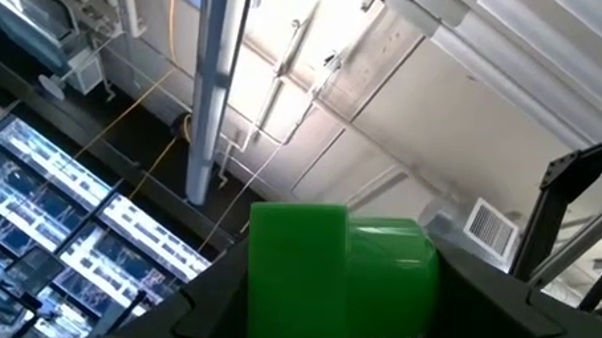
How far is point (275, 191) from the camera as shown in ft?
15.767

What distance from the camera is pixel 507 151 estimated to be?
2.550m

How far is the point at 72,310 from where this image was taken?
390.1 centimetres

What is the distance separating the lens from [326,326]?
0.079 metres

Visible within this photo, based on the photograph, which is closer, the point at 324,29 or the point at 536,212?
the point at 536,212

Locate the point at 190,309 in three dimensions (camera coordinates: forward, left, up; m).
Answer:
(0.067, 0.017, -0.022)

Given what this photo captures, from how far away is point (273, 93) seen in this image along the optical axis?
342.6cm

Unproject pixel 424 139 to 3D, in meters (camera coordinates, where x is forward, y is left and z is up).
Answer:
(2.879, -0.831, 0.194)

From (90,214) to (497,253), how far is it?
3.799 m

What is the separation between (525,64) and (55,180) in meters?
4.443

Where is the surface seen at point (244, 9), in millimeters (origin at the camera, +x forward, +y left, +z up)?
(1771, 229, 648)

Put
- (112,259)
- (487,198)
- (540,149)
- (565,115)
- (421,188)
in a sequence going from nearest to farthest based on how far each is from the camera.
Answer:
(565,115) → (540,149) → (487,198) → (421,188) → (112,259)

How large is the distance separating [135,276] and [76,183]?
1168 mm

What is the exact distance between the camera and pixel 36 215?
422.4 centimetres

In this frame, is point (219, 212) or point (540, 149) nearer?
point (540, 149)

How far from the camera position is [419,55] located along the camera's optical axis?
7.880 ft

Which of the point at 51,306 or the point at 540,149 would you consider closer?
the point at 540,149

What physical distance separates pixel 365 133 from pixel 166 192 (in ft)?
8.351

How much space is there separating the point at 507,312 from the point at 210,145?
3012mm

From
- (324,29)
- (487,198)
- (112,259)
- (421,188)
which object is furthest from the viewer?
(112,259)

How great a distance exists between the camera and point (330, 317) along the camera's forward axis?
3.14 inches

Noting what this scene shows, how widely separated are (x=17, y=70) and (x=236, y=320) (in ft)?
17.855

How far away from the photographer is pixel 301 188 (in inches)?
172.65
